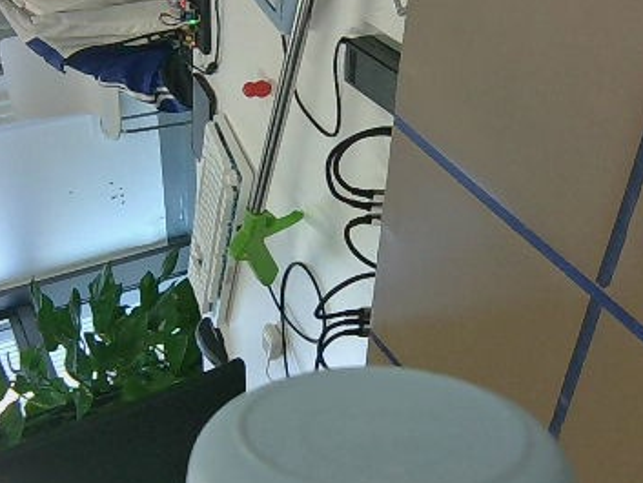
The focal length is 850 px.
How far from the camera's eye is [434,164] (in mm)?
663

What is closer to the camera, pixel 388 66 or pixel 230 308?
pixel 388 66

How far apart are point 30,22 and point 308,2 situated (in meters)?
0.93

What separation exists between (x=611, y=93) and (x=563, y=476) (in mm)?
403

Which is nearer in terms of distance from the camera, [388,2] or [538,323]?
[538,323]

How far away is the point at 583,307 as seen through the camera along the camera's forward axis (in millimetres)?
552

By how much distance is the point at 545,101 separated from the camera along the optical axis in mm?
531

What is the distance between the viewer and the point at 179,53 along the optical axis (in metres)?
1.67

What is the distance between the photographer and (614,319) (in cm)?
52.9

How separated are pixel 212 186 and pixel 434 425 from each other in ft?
4.03

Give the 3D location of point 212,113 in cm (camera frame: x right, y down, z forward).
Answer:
(-17.0, -19.9, 131.0)

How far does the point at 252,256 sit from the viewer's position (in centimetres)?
106.6

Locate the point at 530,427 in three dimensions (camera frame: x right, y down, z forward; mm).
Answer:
(30, 27, 125)

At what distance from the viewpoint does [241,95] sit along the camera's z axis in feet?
3.86

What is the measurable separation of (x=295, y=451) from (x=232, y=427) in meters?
0.01

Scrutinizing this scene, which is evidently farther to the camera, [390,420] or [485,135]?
[485,135]

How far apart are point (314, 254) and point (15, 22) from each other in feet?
2.87

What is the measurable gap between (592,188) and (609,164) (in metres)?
0.02

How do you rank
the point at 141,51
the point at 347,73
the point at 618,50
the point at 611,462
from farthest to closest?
the point at 141,51 → the point at 347,73 → the point at 611,462 → the point at 618,50

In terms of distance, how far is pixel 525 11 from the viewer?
52.4 cm

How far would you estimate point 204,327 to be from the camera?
1.63m

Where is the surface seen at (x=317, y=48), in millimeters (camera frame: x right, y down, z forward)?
(-4, -215, 935)

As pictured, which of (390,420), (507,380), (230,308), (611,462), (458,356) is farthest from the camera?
(230,308)
